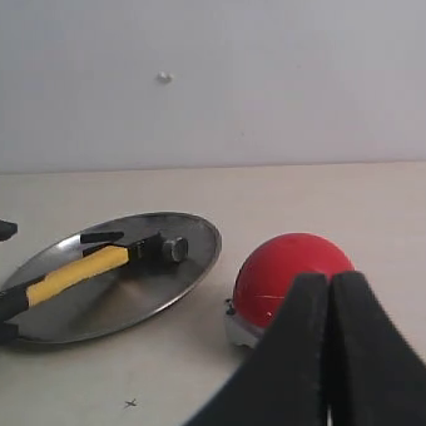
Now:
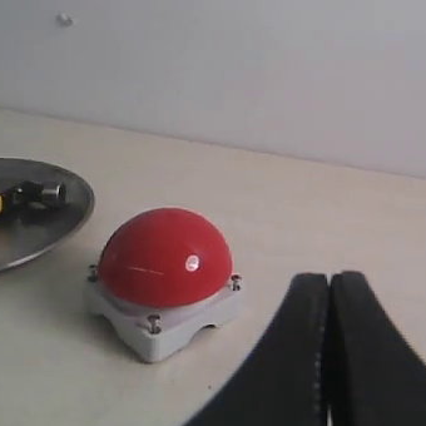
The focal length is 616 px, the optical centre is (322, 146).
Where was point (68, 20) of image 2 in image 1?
[167, 77]
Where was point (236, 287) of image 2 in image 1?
hidden
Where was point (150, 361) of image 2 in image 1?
hidden
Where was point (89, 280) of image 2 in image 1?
[228, 313]
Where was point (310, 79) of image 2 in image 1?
[399, 82]
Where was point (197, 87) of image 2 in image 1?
[293, 113]
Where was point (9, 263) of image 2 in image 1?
[156, 309]
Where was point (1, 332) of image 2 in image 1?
[160, 374]
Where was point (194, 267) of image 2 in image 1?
hidden
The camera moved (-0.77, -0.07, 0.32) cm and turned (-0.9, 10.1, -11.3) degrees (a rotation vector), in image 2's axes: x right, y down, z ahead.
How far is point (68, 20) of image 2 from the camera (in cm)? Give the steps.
In image 1: (167, 77)
Lens distortion: small
Without the rotation = (167, 77) rotated by (0.9, -10.1, 11.3) degrees = (64, 21)
Disparity in x = 64 - 68 = -4 px, too small to triangulate
Depth by eye ≈ 75.2 cm
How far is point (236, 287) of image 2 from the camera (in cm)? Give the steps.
In image 1: hidden, so can't triangulate
Depth by eye ≈ 46.1 cm
